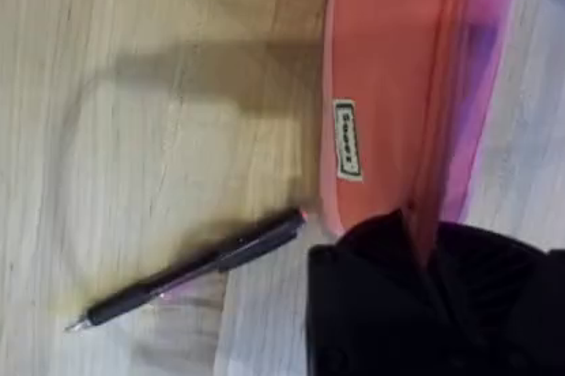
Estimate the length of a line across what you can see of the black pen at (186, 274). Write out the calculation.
Physical size ≈ 14.7 cm
Edges: (69, 332), (306, 217)
Apparent size = √((306 − 69)² + (332 − 217)²) = 263 px
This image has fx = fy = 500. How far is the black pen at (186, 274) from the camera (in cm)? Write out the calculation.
Depth = focal length × physical size ÷ apparent size = 500 × 14.7 ÷ 263 = 27.9 cm
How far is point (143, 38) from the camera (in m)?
0.258
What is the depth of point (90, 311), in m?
0.269
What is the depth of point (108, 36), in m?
0.257
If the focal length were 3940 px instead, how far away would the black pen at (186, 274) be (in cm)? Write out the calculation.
Depth = focal length × physical size ÷ apparent size = 3940 × 14.7 ÷ 263 = 220.2 cm
